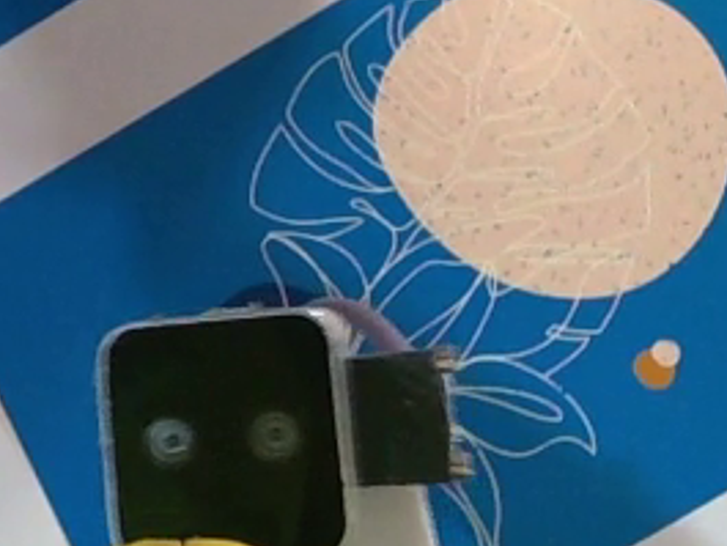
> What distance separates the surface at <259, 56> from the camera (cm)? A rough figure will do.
79
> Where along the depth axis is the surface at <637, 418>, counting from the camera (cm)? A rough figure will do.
74
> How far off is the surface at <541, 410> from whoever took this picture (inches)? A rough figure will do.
29
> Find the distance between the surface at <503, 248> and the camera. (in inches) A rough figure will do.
30
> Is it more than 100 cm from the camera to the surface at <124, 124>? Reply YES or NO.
NO
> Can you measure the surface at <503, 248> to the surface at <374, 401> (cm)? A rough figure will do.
58
